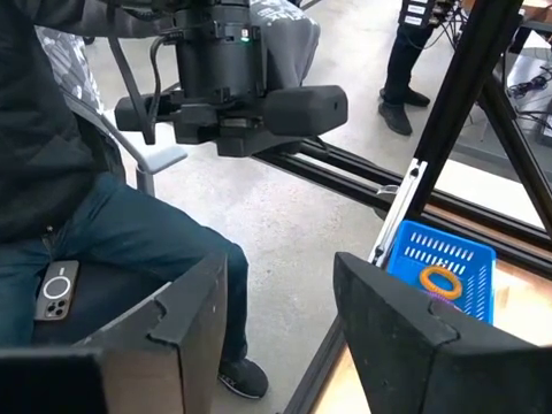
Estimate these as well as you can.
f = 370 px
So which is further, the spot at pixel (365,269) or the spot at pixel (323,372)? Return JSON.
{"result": "spot at pixel (323,372)"}

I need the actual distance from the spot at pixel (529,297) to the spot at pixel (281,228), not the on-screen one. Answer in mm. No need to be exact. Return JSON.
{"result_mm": 1199}

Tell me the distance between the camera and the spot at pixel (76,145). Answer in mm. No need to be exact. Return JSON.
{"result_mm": 607}

